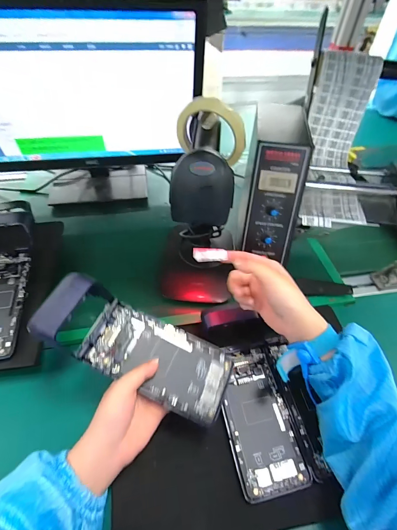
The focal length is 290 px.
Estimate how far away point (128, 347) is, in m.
0.308
